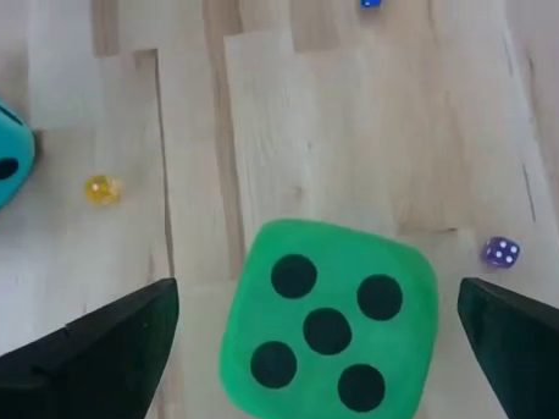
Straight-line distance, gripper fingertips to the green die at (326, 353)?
4.3 cm.

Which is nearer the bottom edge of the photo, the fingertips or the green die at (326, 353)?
The green die at (326, 353).

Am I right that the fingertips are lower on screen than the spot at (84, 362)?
No.

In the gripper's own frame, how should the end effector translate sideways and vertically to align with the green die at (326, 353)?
Right: 0.5 cm, down: 3.7 cm.

